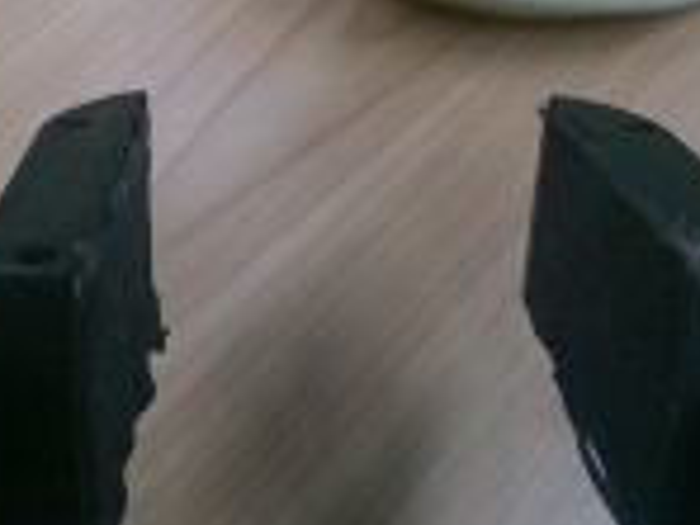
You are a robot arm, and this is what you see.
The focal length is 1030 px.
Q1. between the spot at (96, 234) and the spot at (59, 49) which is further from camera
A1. the spot at (59, 49)

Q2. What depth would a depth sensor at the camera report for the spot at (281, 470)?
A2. 121mm

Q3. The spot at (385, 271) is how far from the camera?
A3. 133mm

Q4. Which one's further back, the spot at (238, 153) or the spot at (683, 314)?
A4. the spot at (238, 153)

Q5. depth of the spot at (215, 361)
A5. 124mm

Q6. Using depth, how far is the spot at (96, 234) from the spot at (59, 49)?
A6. 72mm

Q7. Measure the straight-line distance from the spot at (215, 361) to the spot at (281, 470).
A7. 15mm

